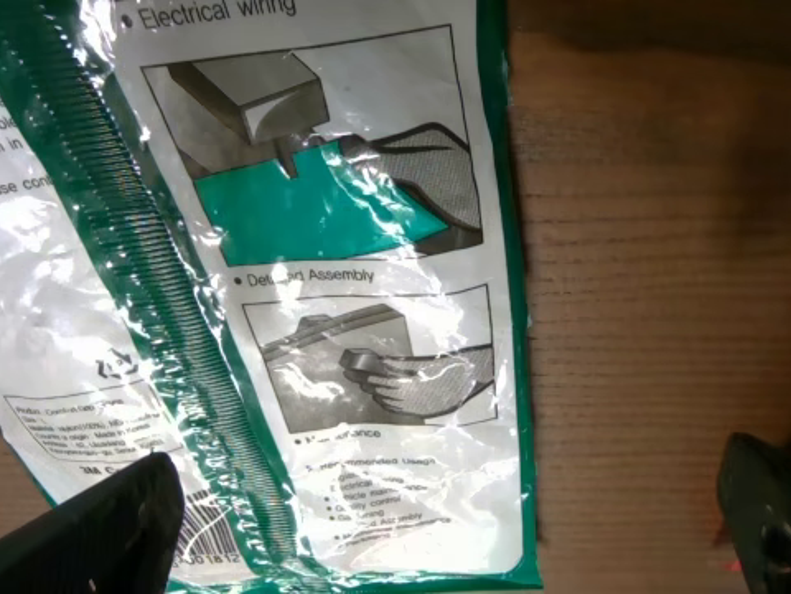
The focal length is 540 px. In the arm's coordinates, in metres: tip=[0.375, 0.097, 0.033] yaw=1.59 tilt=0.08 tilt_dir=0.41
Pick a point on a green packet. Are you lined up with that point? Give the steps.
Green packet: pixel (219, 294)
Where the gripper would land: (432, 385)
Error right in the image ≈ -0.043 m
Error up in the image ≈ 0.025 m
Image right, in the arm's axes = (cos(yaw), sin(yaw)) = (cos(1.59), sin(1.59)) = (-0.019, 1.000)
Image up, in the arm's axes = (-sin(yaw), cos(yaw)) = (-1.000, -0.019)
Move = error right × image right + error up × image up = -0.043 × (-0.019, 1.000) + 0.025 × (-1.000, -0.019) = (-0.024, -0.043) m
Target = tip + move = (0.375, 0.097) + (-0.024, -0.043) = (0.351, 0.054) m
Distance to move = √((-0.024)² + (-0.043)²) = 0.049 m
Lined up (within 0.02 m)? 0.049 ≥ 0.02, so no
